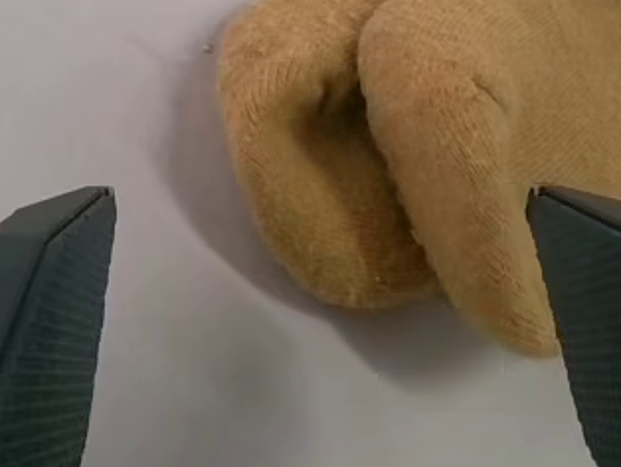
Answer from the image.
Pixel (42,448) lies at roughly 7.2 centimeters from the camera.
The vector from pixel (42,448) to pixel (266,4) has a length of 10.4 centimeters.
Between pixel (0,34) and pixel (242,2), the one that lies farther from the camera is pixel (242,2).
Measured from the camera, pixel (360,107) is 15.2 centimeters away.
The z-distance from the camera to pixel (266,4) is 15.1 centimeters.
